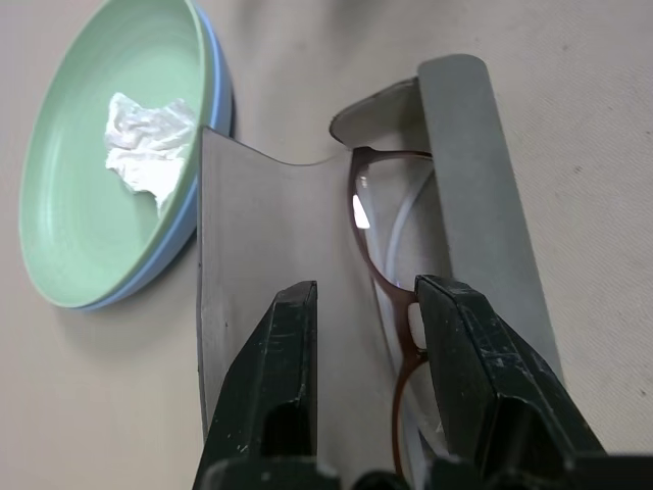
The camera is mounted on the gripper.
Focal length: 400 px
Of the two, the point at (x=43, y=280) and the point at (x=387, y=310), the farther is the point at (x=43, y=280).
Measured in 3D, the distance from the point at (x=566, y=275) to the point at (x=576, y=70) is sixty-eight millimetres.
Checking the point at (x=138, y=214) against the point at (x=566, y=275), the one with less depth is the point at (x=566, y=275).
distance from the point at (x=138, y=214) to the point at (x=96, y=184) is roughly fifty-nine millimetres
